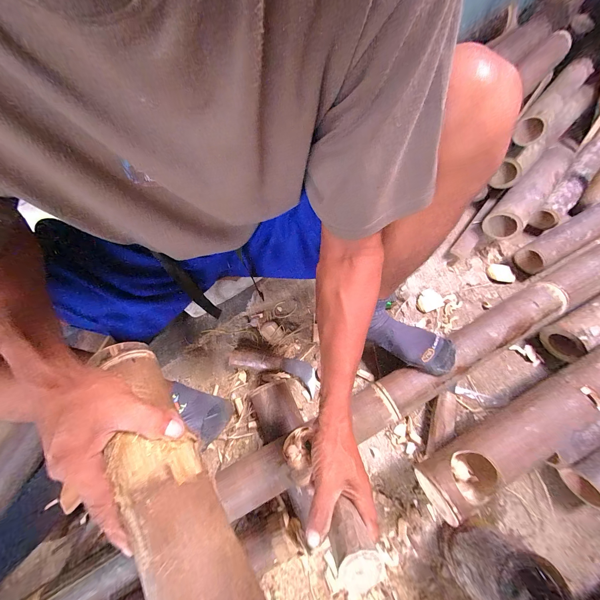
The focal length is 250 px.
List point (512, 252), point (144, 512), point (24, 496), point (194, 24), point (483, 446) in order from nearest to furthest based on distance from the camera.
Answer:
1. point (194, 24)
2. point (144, 512)
3. point (483, 446)
4. point (24, 496)
5. point (512, 252)

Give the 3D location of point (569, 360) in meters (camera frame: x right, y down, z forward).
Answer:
(0.533, 0.119, 0.500)

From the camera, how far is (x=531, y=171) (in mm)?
656

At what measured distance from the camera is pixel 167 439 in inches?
9.12

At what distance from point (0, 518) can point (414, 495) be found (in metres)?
0.735

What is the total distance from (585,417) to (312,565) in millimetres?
508

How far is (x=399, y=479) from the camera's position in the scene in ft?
1.574

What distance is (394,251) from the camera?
1.254 feet

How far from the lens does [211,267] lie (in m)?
0.453

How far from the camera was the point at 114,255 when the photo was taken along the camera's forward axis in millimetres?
361

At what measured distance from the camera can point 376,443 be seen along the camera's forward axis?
1.663 feet

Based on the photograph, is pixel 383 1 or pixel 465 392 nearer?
pixel 383 1

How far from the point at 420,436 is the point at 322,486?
0.321 m

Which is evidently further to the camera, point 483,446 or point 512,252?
point 512,252

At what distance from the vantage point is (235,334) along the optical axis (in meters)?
0.613

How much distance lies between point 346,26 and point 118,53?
4.86 inches

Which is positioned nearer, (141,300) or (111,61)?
(111,61)

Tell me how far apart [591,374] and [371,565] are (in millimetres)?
471

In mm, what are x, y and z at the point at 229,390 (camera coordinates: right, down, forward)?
(-159, 204, 569)

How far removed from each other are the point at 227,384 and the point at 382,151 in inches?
21.07

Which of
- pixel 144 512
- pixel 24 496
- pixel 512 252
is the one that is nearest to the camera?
pixel 144 512

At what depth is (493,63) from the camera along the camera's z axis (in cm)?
21.5

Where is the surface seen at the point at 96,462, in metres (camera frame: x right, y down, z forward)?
(-0.172, 0.138, 0.213)
